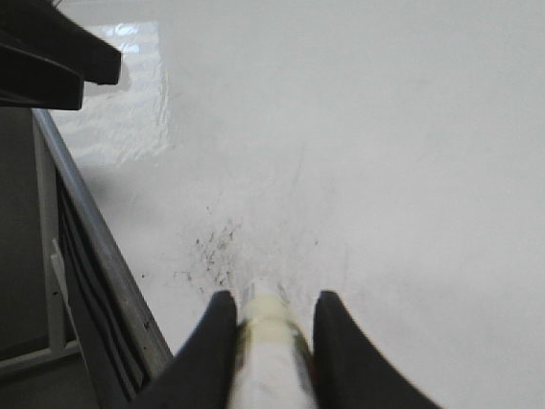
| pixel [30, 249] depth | 0.962 meters |
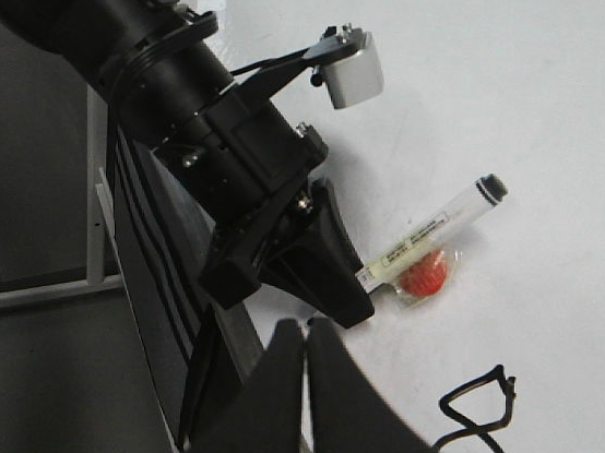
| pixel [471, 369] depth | 0.269 meters |
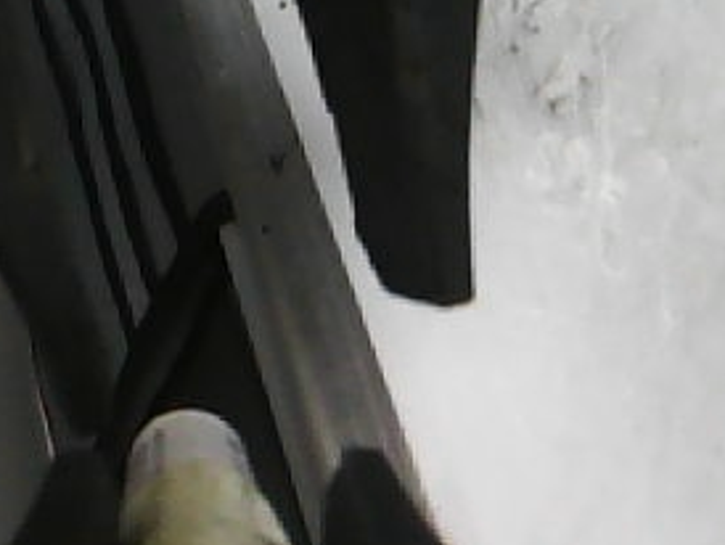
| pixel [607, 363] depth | 0.260 meters |
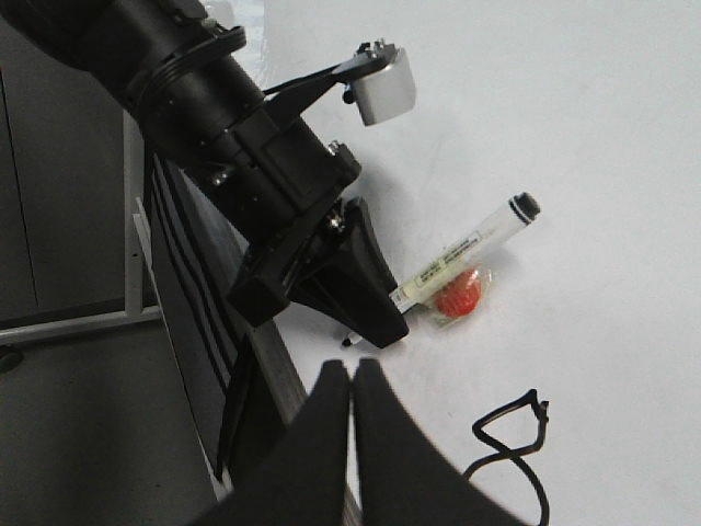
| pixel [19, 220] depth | 0.939 meters |
